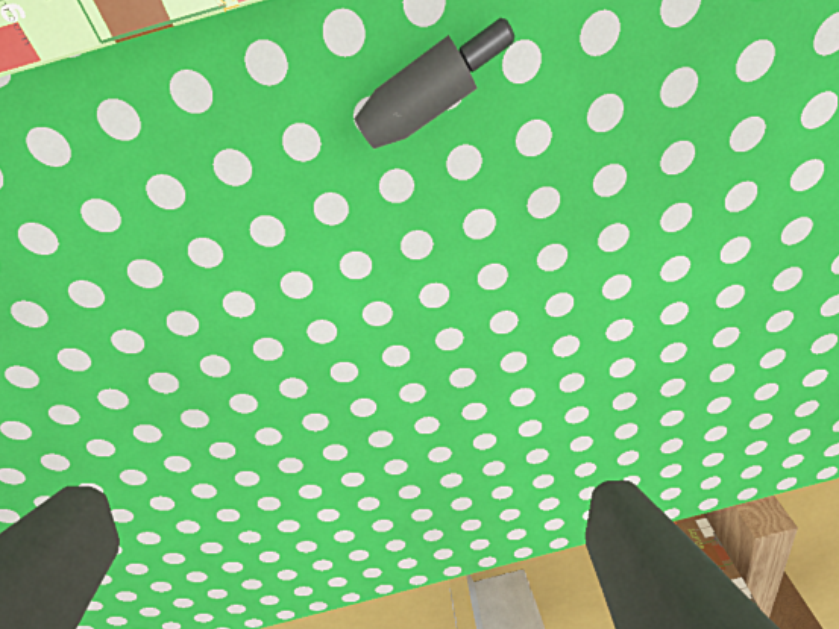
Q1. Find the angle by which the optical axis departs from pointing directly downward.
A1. 37 degrees

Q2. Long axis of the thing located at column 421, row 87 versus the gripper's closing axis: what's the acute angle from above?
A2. 33 degrees

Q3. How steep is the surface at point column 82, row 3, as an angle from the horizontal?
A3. 0 degrees

